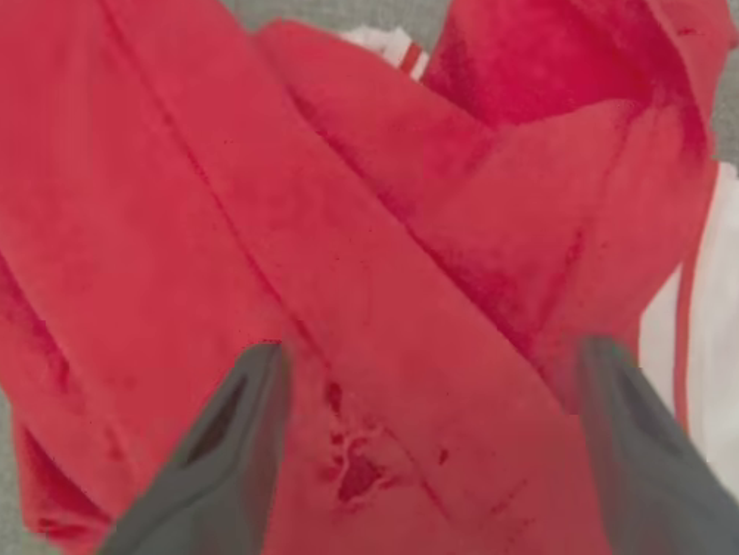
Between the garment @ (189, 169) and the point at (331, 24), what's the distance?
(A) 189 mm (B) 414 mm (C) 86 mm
C
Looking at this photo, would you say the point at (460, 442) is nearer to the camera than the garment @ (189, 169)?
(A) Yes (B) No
A
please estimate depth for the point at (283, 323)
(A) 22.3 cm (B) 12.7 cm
B
